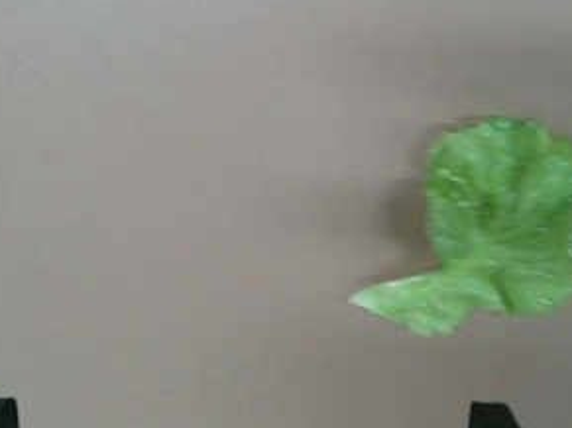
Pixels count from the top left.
Are the camera and the spot at pixel (x=270, y=2) separated by more than 100 centimetres?
No

Find the depth of the spot at pixel (x=171, y=295). Tell me briefly.
The spot at pixel (x=171, y=295) appears at a camera distance of 51.4 centimetres.

Is the spot at pixel (x=54, y=118) less than 30 centimetres from the camera?
No

Depth reading at the spot at pixel (x=458, y=256)? Tell me briefly.
From where the picture was taken, the spot at pixel (x=458, y=256) is about 47.6 centimetres away.

how about the spot at pixel (x=276, y=319), is it farther than 20 centimetres from the camera
Yes

Tell me how far into the scene the spot at pixel (x=539, y=132) sits, measured from the camera. Tell me briefly.
The camera is separated from the spot at pixel (x=539, y=132) by 46.0 centimetres.

From the camera's point of view, is the spot at pixel (x=97, y=295) more than 30 centimetres away?
Yes

